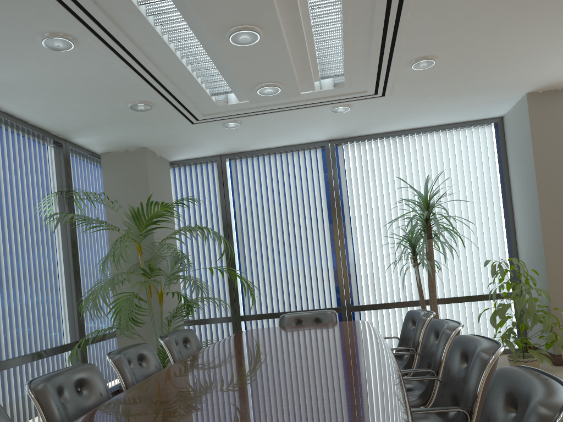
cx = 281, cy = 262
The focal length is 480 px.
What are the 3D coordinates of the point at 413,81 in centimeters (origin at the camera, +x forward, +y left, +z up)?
(473, -129, 177)

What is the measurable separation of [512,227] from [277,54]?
419cm

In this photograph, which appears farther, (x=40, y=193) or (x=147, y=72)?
(x=40, y=193)

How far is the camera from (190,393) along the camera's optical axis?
2390 millimetres

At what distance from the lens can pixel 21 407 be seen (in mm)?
4478

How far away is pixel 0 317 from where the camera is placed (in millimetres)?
4321

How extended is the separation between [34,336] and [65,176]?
1774 mm

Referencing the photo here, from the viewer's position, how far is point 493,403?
5.96ft

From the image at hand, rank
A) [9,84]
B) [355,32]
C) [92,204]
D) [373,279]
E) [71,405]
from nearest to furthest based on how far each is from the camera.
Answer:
[71,405]
[355,32]
[9,84]
[92,204]
[373,279]

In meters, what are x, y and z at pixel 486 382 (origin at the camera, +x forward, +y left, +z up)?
(2.21, -0.94, -0.55)

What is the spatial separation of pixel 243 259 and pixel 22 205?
2878mm

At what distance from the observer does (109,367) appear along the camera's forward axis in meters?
6.21

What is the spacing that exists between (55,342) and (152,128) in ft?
8.30

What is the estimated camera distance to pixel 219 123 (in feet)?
17.8

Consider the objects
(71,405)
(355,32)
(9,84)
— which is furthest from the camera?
(9,84)

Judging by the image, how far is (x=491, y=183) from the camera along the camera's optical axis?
6.40 meters

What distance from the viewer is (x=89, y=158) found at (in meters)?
6.08

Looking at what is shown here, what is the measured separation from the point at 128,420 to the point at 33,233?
3563 mm

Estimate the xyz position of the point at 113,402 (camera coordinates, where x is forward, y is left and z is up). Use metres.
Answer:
(2.35, 0.82, -0.68)

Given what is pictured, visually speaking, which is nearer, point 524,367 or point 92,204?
point 524,367

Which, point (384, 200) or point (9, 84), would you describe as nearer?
point (9, 84)

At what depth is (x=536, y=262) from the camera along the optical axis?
5.62 metres

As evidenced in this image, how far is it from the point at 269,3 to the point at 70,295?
153 inches
